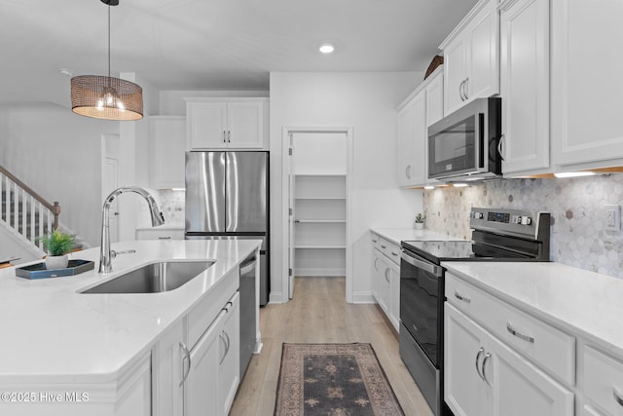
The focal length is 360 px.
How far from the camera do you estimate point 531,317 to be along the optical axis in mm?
1190

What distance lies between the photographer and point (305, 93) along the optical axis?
13.7 feet

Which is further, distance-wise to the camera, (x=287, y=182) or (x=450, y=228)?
(x=287, y=182)

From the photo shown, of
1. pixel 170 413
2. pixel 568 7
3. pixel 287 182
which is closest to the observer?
pixel 170 413

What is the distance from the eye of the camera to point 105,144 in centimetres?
619

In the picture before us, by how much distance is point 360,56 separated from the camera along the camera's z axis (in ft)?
12.2

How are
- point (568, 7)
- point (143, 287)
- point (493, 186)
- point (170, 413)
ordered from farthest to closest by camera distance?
point (493, 186) → point (143, 287) → point (568, 7) → point (170, 413)

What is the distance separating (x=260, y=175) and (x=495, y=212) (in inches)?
96.5

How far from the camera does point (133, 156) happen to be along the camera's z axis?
4.24 meters

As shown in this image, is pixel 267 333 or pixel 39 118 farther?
pixel 39 118

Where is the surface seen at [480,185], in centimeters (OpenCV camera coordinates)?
(133, -18, 280)

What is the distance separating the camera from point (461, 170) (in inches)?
88.0

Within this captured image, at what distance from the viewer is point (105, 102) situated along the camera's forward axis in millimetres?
2359

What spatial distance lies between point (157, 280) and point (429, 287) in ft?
5.02

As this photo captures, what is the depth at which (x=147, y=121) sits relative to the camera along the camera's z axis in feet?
14.6

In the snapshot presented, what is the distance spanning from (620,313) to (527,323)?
10.0 inches

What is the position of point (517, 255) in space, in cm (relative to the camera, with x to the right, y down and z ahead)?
(119, 28, 207)

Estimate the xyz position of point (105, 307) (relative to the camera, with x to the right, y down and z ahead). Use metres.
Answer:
(-0.62, 0.30, 1.08)

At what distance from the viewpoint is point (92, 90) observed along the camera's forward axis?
2.34 metres

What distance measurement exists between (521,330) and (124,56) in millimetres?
4239

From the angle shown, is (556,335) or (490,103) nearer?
(556,335)

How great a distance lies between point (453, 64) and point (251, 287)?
2129 mm

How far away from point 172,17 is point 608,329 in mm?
3365
